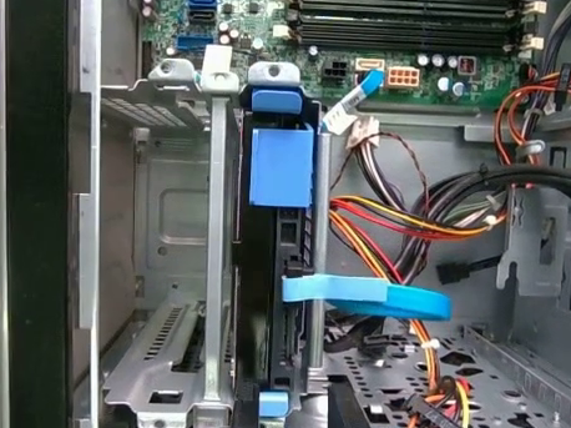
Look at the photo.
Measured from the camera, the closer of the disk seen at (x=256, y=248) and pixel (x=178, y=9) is the disk seen at (x=256, y=248).
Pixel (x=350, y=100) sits 257 mm from the camera.
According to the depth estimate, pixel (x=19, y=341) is 150 mm from the camera.
